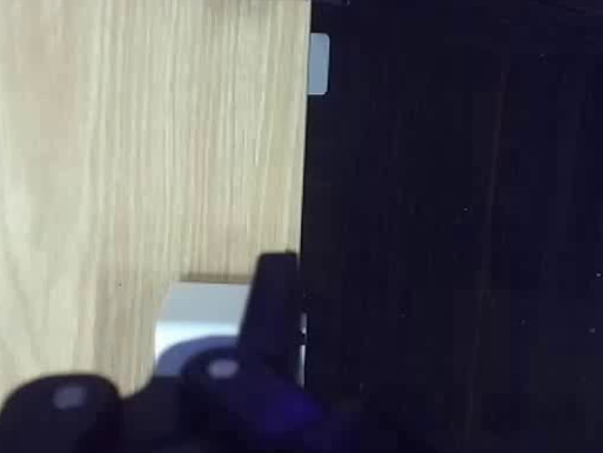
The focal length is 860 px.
Q: Point 484,141 is less than 2 metres from camera, true? Write 1 for yes and 0 for no.
A: 1
Q: Give me the depth of point 531,24.
A: 1.21 metres from the camera.
Q: Does point 340,420 or point 407,239 sit farther from the camera?
A: The farther one is point 407,239.
Q: the depth at point 431,272?
A: 1.30 metres.
Q: What is the distance between the camera and point 478,197?
A: The camera is 1.27 metres from point 478,197.
Q: How far is point 340,420 to point 478,197?
A: I'd say 1.20 metres.
Q: Find out if point 332,60 is farther than 0.9 metres from the camera
Write 1 for yes and 0 for no.
A: 1
